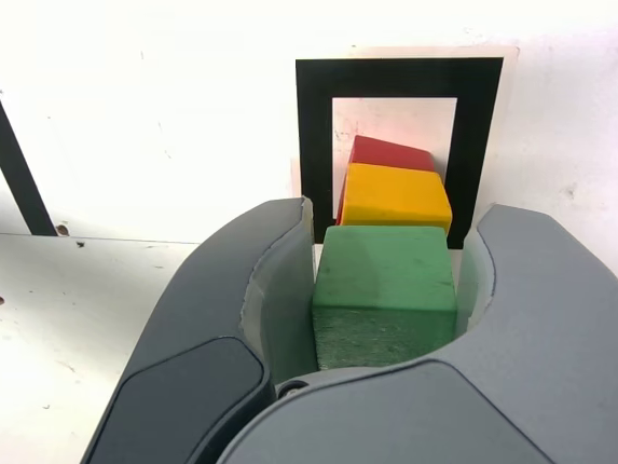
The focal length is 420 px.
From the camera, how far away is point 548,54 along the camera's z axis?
7.57 inches

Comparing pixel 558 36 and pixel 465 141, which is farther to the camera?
pixel 465 141

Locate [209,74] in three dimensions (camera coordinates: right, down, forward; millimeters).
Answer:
(-51, -80, 216)

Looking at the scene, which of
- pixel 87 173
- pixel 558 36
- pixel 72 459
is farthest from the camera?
pixel 72 459

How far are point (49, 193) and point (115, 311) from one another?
0.327ft

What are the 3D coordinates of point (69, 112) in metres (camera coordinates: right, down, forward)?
(-0.135, -0.067, 0.237)

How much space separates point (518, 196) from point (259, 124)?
0.479 ft

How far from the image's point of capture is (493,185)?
22.8 centimetres

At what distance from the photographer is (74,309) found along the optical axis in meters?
0.321

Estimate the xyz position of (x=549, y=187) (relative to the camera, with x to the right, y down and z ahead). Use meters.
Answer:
(0.129, -0.024, 0.224)

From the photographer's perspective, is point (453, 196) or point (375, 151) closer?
point (375, 151)

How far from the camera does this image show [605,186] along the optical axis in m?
0.220

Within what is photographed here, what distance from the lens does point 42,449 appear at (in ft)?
1.450

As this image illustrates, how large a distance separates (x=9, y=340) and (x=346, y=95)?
346 millimetres

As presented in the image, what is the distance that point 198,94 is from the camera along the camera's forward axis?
22.2cm

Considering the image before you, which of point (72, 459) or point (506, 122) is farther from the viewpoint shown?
point (72, 459)

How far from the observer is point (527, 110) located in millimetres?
206

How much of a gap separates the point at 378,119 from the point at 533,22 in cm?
7.9

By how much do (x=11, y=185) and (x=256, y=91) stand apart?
17.6 cm

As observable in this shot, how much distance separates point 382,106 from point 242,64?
0.073 meters

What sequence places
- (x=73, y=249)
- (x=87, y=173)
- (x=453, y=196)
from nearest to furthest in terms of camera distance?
(x=453, y=196) < (x=87, y=173) < (x=73, y=249)

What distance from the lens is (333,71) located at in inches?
8.19

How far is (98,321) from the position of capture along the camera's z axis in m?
0.324
